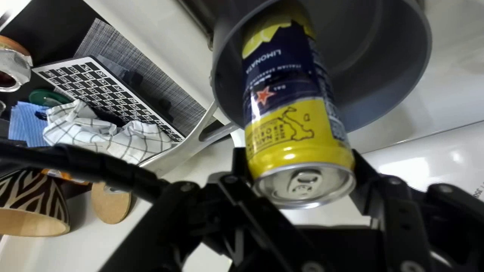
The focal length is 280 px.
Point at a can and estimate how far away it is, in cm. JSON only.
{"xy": [283, 86], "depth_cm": 15.2}
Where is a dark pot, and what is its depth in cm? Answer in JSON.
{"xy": [374, 76], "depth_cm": 26.4}
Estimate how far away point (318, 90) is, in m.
0.15
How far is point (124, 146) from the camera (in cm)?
66.8
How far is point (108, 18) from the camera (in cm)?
28.4
